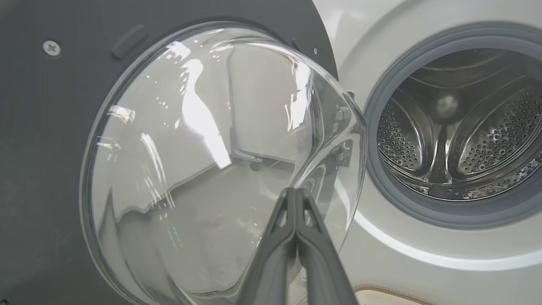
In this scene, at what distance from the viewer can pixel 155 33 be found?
15.7cm

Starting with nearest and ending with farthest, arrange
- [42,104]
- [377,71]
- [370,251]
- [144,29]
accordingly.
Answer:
[42,104] < [144,29] < [377,71] < [370,251]

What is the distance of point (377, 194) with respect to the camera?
49.1 centimetres

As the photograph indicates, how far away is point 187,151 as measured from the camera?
15.1 centimetres

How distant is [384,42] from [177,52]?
0.360 m

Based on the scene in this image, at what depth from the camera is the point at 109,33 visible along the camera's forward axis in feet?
0.457

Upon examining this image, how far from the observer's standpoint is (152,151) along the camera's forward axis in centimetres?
14.8

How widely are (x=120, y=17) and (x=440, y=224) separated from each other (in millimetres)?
546

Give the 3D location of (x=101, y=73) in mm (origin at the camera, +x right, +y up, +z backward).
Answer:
(-89, 42, -139)

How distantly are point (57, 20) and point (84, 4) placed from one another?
0.015 meters

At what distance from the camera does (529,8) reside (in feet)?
0.957

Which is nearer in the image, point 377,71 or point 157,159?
point 157,159

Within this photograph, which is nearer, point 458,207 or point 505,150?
point 458,207

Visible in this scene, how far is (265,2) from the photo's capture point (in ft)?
0.735

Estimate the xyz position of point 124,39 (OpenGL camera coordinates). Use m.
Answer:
(-0.080, 0.062, -0.145)

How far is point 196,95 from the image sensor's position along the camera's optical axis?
15.6cm

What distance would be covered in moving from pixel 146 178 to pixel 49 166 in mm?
44

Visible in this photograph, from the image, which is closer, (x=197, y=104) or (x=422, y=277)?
(x=197, y=104)

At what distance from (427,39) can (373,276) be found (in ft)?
1.568

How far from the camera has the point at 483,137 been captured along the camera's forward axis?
62.4 centimetres

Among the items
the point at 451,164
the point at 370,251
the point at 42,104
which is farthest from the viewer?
the point at 451,164

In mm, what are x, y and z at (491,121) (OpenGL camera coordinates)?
(575, 82, -602)

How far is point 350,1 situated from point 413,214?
39.3 centimetres
